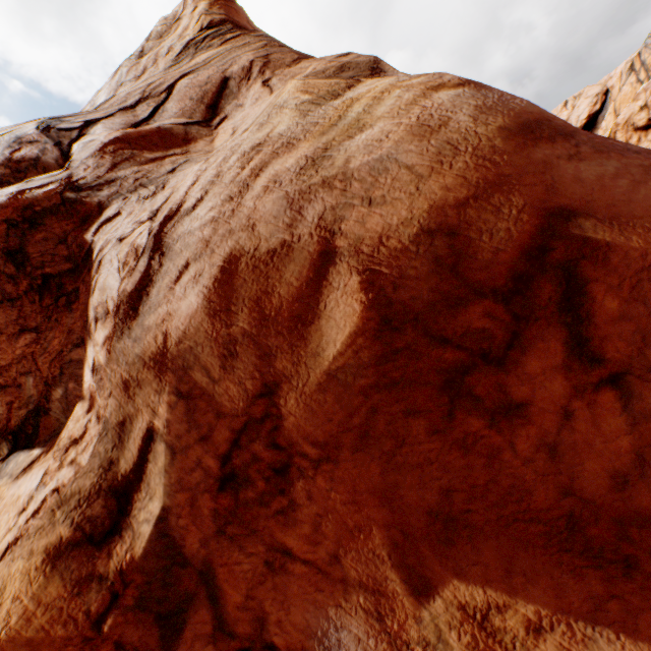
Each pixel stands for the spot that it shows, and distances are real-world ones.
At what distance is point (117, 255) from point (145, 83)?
8804 mm

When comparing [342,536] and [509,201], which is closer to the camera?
[509,201]

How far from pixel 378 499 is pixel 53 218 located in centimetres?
813

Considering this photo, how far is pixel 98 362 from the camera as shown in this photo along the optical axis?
538cm

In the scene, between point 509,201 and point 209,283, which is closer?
point 509,201

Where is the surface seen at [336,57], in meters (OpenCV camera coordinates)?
(0.26, -6.53, 7.93)

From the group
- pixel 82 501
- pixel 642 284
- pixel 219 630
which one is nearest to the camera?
pixel 642 284

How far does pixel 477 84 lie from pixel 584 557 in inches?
211

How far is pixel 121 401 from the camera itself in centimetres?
499

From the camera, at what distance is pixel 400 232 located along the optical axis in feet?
10.9

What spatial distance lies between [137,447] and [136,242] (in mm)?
3236

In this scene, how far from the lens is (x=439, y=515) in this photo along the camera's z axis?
3.53m

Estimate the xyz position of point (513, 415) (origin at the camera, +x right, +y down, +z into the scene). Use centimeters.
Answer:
(181, 87, 314)

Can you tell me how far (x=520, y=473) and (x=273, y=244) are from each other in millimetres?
3585

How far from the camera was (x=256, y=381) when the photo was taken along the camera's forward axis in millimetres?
3994

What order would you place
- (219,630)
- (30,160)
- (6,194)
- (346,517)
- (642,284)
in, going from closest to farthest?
(642,284), (346,517), (219,630), (6,194), (30,160)

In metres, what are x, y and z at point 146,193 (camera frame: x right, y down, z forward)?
(-3.60, -2.66, 6.57)

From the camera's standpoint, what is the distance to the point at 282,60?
8.52m

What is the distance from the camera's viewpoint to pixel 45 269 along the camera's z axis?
6.50 m

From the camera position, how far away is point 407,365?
3.31 metres

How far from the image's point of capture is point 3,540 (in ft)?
15.4

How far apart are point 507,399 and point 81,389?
22.2 feet
